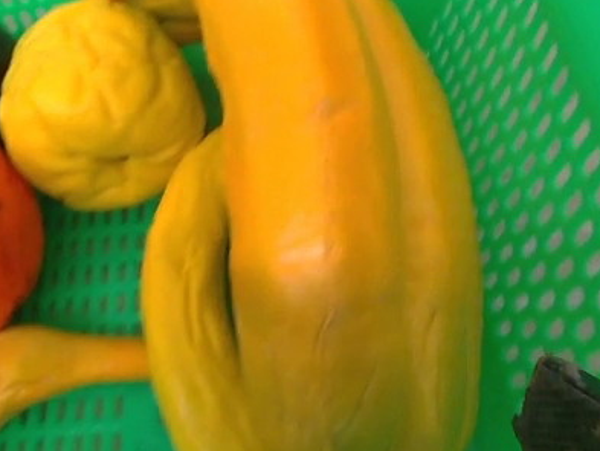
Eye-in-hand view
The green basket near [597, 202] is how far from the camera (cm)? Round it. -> 13 cm
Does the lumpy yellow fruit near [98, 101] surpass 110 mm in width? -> nope
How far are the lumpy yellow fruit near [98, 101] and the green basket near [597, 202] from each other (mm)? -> 135 mm
